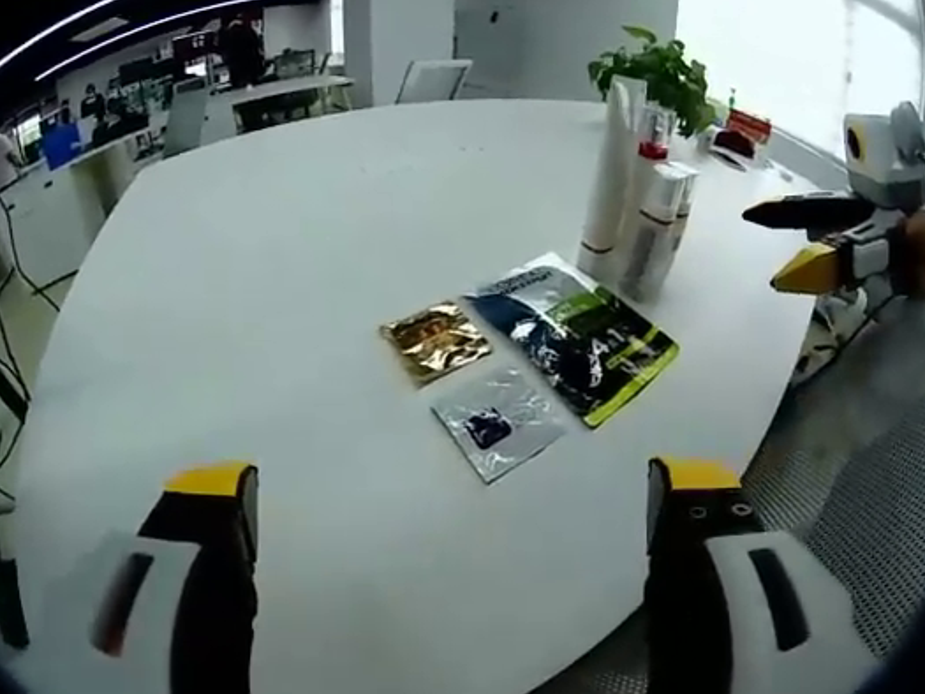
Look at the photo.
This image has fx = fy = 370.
If the plant were shoved straight toward the gold foil sachet seen at [436, 340], which way would it slide in the camera's view, right or left?
Left
To push the plant off the farther of the photo's left and right edges, which side of it do I poke, left or right?
Right
If this picture were rotated 90 degrees clockwise, which of the gold foil sachet seen at [436, 340] or the plant would be further left?
The gold foil sachet
If this picture were rotated 90 degrees counterclockwise, which of the gold foil sachet seen at [436, 340] or the plant would be further left?
The plant
